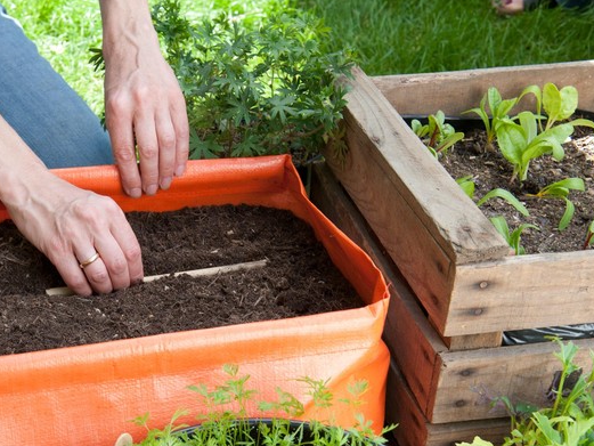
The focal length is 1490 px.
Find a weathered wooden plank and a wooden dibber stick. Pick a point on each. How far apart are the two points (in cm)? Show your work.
Weathered wooden plank: at (409, 199), depth ≈ 151.0 cm
Wooden dibber stick: at (182, 274), depth ≈ 158.4 cm
Difference across the image ≈ 23.7 cm
Depth difference = 158.4 − 151.0 = 7.4 cm
Total distance = √(difference across the image² + depth difference²) = √(23.7² + 7.4²) = 24.8 cm
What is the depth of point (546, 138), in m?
1.65
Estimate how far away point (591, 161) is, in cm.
173.9
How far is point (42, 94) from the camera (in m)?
1.85
